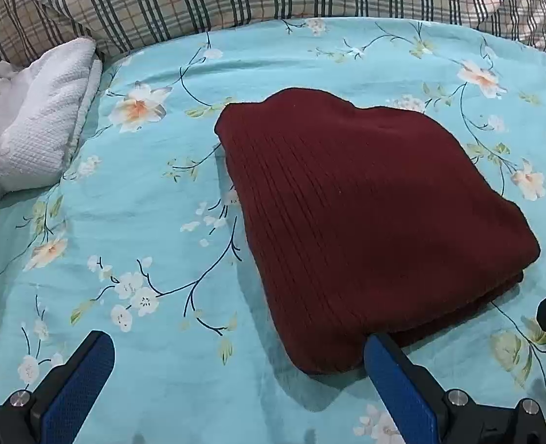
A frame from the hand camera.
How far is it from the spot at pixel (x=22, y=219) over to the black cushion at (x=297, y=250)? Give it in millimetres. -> no black cushion visible
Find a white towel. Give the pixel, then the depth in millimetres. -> (x=15, y=128), 294 mm
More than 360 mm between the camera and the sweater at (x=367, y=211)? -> no
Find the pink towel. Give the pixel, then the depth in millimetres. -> not found
